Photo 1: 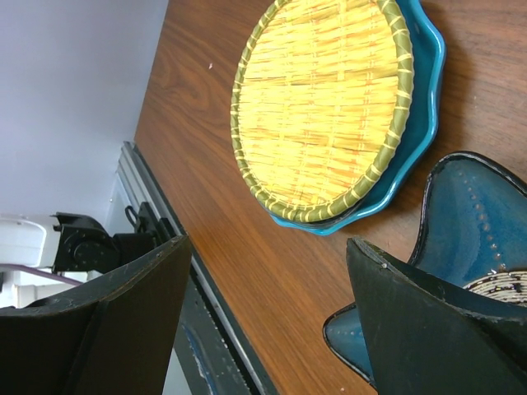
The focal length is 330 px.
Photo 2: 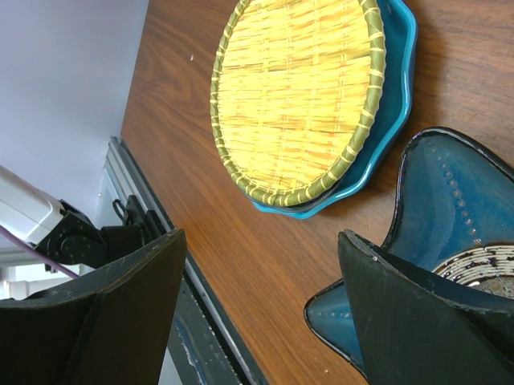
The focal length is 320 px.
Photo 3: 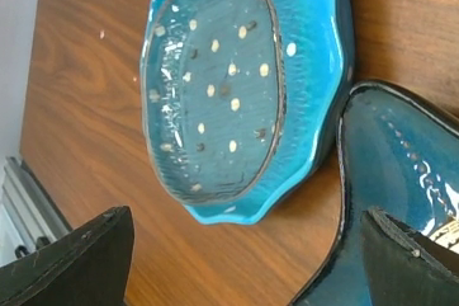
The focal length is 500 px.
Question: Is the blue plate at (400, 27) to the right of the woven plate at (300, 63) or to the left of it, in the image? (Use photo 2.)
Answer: right

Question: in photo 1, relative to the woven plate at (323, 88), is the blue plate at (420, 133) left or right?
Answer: right

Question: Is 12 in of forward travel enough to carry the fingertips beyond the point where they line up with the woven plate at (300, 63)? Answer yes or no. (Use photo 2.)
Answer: yes

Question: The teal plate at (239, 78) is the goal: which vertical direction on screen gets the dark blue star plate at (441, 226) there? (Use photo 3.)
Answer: up

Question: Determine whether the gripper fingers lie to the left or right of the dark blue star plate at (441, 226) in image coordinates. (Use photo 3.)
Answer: left

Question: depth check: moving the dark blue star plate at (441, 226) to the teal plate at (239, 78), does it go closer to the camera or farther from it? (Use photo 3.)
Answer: farther

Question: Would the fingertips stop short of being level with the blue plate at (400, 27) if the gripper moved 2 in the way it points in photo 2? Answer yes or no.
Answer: yes

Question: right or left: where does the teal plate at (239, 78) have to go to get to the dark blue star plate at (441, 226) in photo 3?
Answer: right

